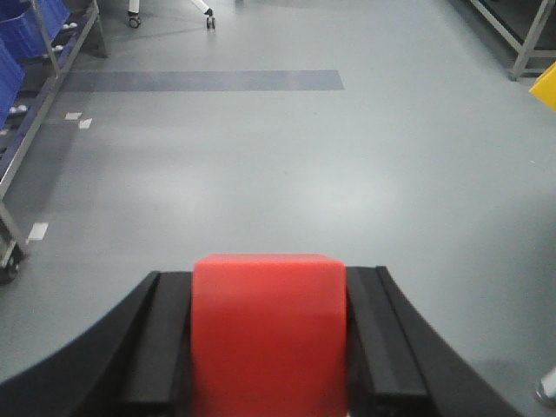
Is it the case that point [541, 333] is closer to the camera than point [129, 178]?
Yes.
Check whether the distance from the camera to point [389, 198] exceeds 3 metres.
No.
how far away is point [297, 64] from the camera in this shot
Measure in m.
2.23 metres.
